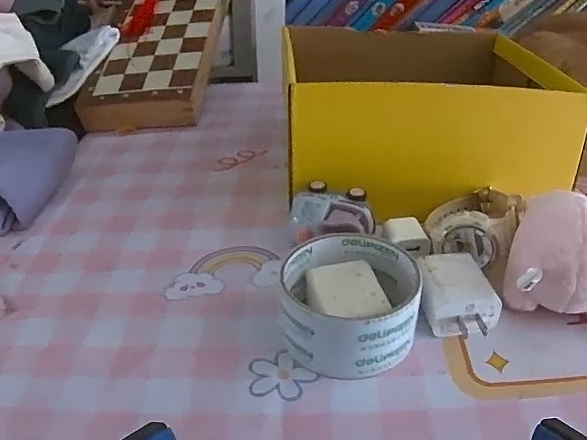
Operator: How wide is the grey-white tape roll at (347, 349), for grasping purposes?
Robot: About 7.4 cm across.
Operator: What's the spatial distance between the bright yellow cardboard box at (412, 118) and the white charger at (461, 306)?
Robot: Looks like 14.4 cm.
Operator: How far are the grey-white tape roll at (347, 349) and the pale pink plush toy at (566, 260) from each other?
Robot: approx 14.0 cm
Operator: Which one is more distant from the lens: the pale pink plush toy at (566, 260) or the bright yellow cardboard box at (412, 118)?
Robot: the bright yellow cardboard box
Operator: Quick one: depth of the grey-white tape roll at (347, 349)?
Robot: It's 29.0 cm away.
